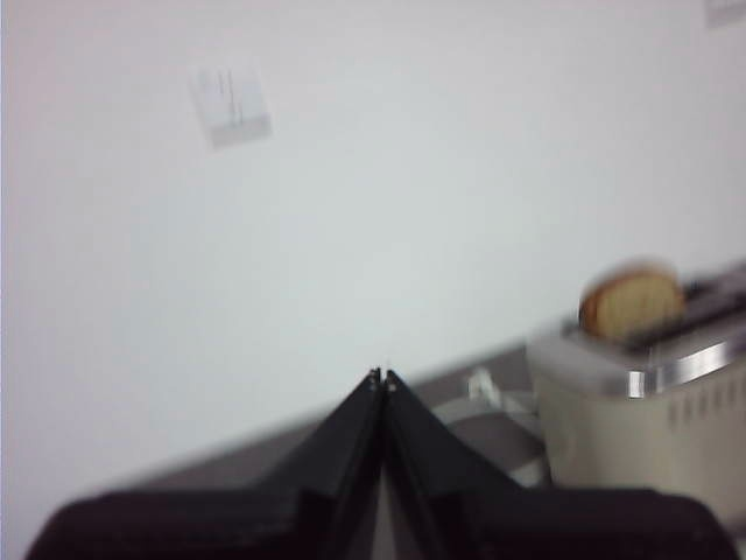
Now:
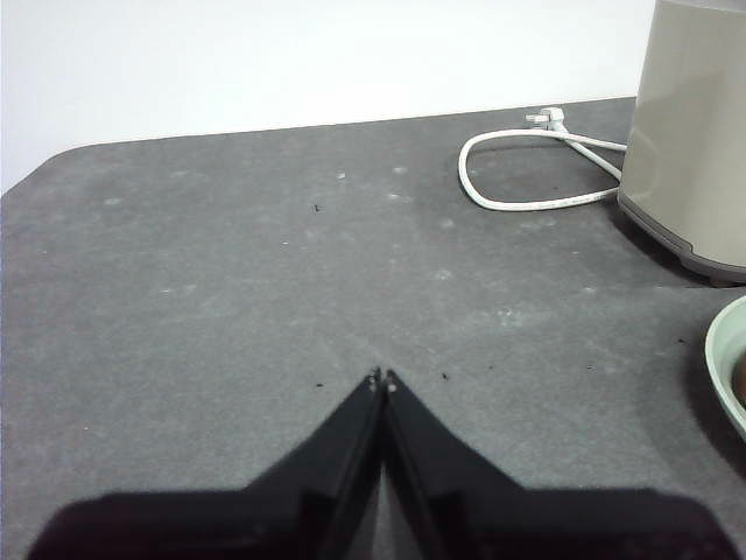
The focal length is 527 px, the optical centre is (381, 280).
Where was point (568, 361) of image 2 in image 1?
out of view
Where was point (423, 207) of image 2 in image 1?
hidden
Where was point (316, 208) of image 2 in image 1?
hidden
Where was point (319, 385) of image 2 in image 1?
out of view
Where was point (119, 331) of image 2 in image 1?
out of view
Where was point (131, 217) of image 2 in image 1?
out of view
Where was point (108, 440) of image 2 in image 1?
out of view
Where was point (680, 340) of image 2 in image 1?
out of view
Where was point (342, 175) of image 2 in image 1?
hidden
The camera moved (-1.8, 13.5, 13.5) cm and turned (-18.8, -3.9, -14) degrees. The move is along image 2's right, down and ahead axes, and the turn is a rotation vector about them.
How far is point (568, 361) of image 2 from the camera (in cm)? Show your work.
Same point in image 1: out of view, so can't triangulate
Estimated depth ≈ 31.3 cm
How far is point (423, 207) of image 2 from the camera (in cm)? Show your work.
Same point in image 1: hidden, so can't triangulate
Estimated depth ≈ 50.2 cm
